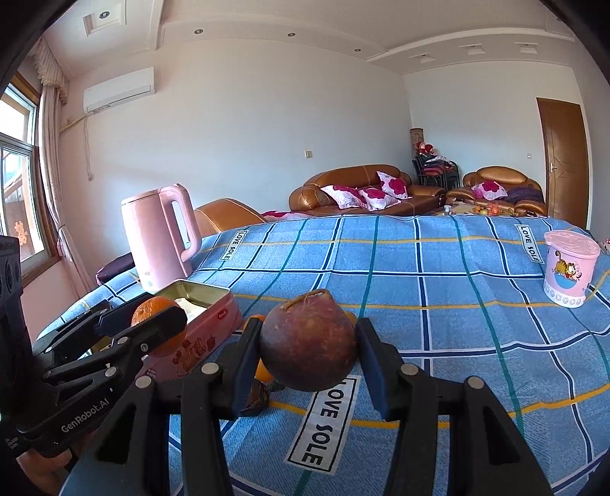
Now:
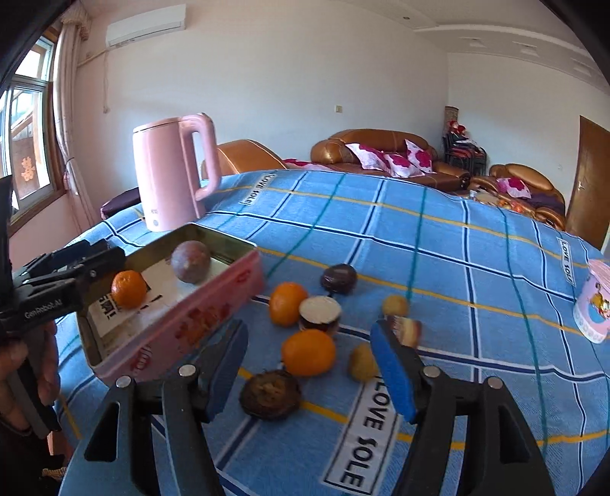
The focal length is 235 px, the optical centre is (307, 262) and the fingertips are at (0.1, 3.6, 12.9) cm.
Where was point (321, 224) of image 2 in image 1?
[288, 267]
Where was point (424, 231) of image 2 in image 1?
[378, 255]
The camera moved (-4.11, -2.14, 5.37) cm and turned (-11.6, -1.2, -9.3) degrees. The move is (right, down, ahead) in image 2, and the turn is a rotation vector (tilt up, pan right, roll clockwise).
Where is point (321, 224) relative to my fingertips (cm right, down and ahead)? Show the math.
Same point in image 1: (288, 267)
Lens distortion: small
With the camera's turn undone = (288, 267) rotated by (11.6, 1.2, 9.3) degrees = (296, 216)
Parallax in x = 296 - 321 = -25 px
Pixels from centre = 296 - 307 = -11 px
Depth = (focal length * move right - pixels from centre * move ahead) / parallax = (235 * (-4.11) - (-11) * 5.37) / (-25) = (-965.85 - (-59.07)) / (-25) = -906.78 / (-25) = 36.3 cm
Right of the camera = (x - centre x) * depth / focal length = (321 - 307) * 36.3 / 235 = 2.2 cm
Down from the camera = (y - centre y) * depth / focal length = (224 - 262) * 36.3 / 235 = -5.9 cm
Offset = (right, down, depth) - fingertips = (2.2, -5.9, 36.3) - (0.1, 3.6, 12.9) = (2.1, -9.5, 23.4) cm
Between the fingers? no
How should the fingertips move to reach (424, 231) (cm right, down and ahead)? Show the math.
Same point in image 1: (378, 255)
Lens distortion: too large to triangulate
Depth: about 31.6 cm
Right of the camera: about 17.3 cm
Down from the camera: about -4.7 cm
Offset = (right, down, depth) - fingertips = (17.3, -4.7, 31.6) - (0.1, 3.6, 12.9) = (17.2, -8.3, 18.7) cm
Between the fingers? no
